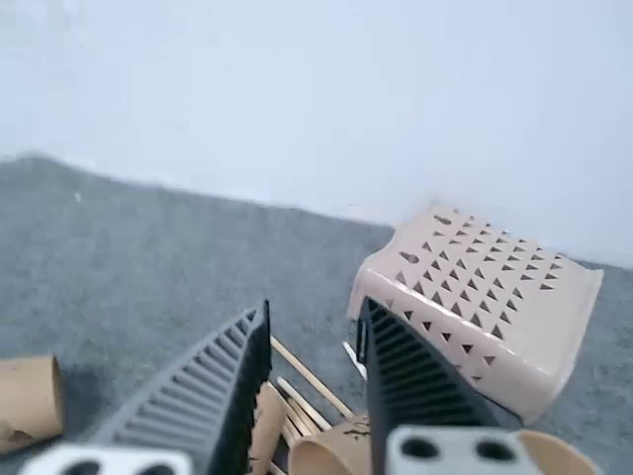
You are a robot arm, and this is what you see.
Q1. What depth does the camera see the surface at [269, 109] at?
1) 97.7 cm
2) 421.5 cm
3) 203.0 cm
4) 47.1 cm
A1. 4

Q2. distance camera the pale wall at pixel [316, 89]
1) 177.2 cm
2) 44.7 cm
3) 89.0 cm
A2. 2

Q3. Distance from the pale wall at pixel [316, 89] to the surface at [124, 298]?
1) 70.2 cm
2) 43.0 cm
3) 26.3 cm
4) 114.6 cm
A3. 3

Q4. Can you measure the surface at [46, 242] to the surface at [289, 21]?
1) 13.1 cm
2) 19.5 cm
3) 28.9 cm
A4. 3

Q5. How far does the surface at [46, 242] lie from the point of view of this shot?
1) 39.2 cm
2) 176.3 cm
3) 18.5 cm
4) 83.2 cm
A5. 1

